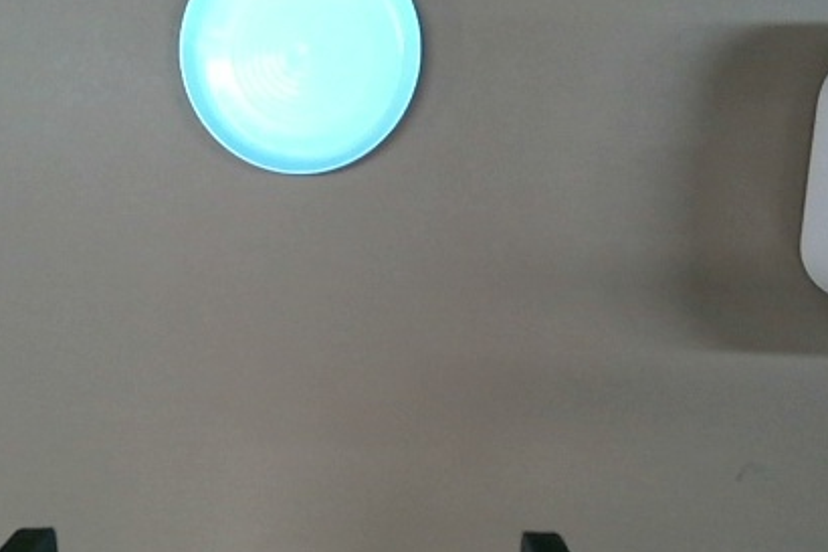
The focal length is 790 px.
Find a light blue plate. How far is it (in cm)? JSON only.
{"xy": [301, 29], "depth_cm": 60.8}
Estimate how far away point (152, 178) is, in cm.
64.0
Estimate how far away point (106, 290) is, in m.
0.66
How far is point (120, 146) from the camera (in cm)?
63.7
